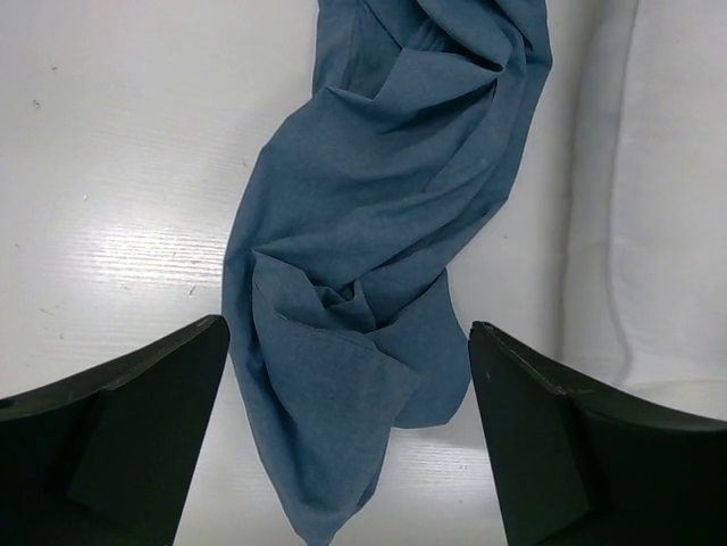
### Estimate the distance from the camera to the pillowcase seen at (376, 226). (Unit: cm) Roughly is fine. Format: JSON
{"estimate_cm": 36}

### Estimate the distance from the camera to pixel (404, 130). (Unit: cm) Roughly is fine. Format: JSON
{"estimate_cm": 39}

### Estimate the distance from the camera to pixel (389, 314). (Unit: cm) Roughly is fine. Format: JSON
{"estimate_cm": 37}

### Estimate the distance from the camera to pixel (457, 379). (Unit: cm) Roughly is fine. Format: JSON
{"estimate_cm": 39}

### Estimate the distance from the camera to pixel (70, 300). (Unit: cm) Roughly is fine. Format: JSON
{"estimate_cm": 37}

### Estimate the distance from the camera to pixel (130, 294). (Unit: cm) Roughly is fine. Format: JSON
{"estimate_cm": 37}

